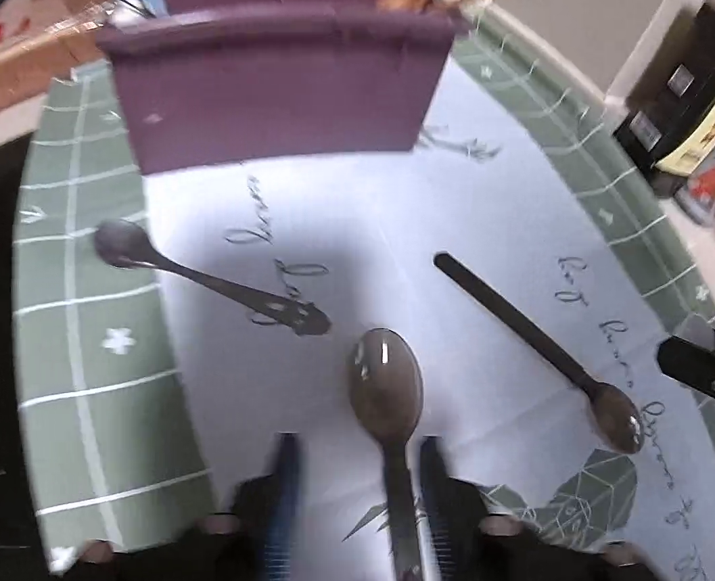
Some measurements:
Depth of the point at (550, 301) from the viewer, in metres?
The camera is 0.233 metres from the point at (550, 301).
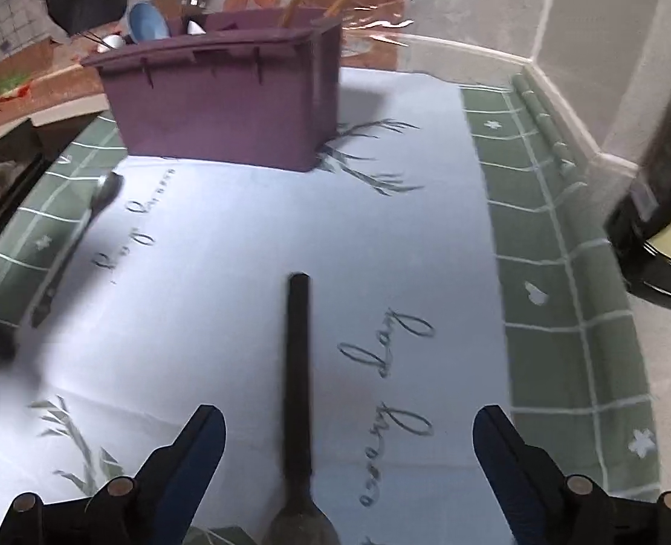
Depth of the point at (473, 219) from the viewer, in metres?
The camera is 0.229 metres from the point at (473, 219).
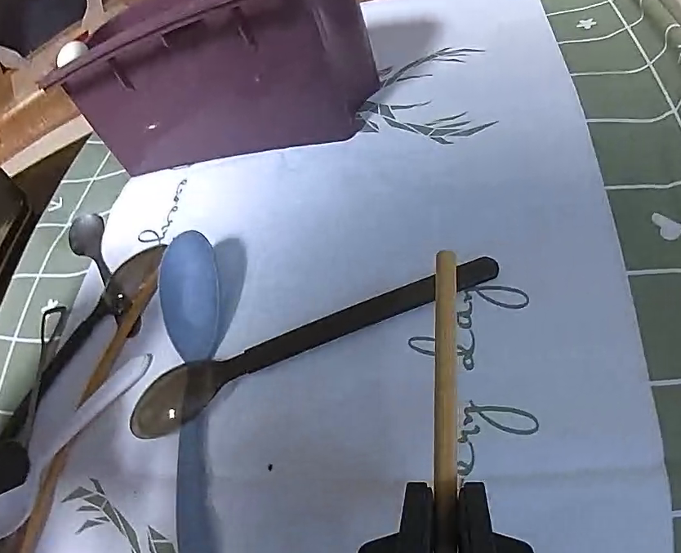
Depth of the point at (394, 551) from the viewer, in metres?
The camera is 0.084 metres from the point at (394, 551).
